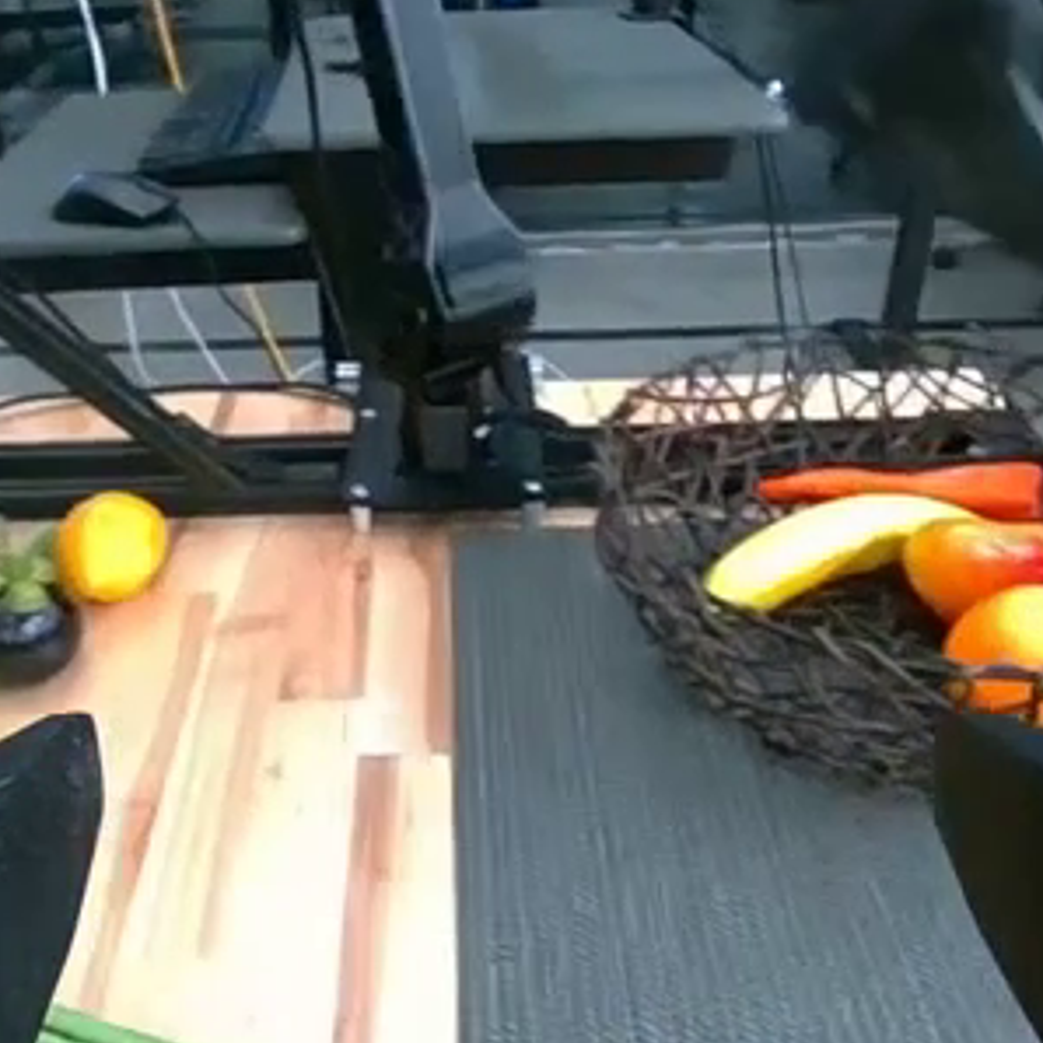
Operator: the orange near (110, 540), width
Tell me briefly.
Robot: 0.062 m or so.
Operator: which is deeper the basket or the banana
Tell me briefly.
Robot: Looks like the banana.
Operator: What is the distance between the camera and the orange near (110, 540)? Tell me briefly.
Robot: Roughly 0.634 m from the viewpoint.
